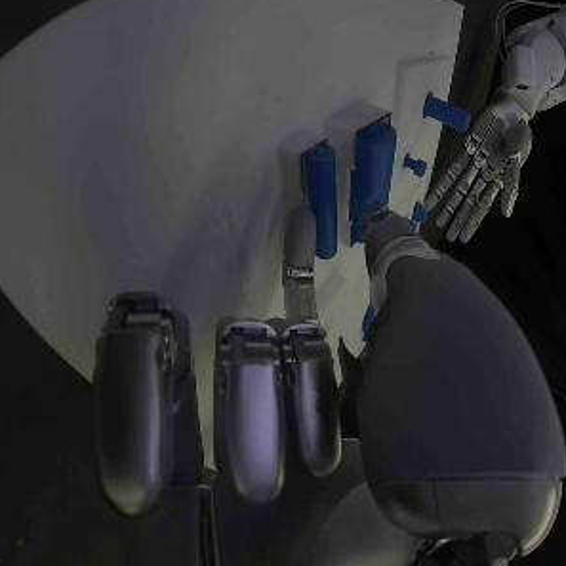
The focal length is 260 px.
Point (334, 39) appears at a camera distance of 118 millimeters.
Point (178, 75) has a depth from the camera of 80 millimeters.
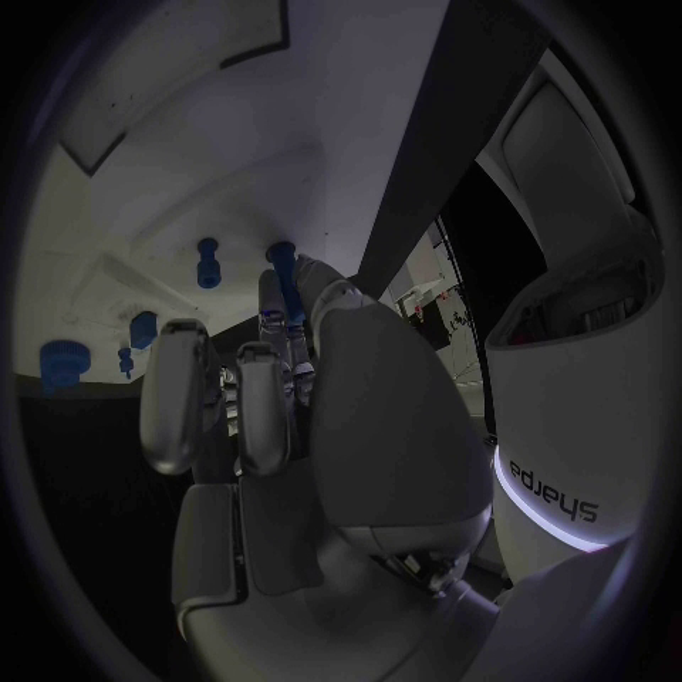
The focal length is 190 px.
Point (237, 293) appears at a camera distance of 155 millimeters.
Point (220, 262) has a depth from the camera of 107 millimeters.
